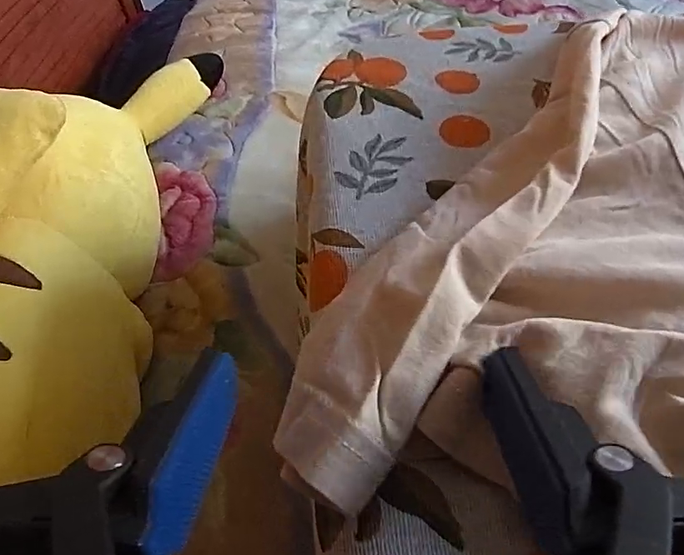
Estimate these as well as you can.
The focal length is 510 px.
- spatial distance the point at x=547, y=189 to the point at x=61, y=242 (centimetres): 31.8
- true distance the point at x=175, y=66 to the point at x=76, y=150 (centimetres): 19.1
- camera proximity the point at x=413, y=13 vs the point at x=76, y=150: point at x=76, y=150
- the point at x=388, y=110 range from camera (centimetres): 20.4
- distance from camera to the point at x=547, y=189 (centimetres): 14.7
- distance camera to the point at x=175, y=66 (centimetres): 48.9
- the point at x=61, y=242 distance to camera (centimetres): 32.8
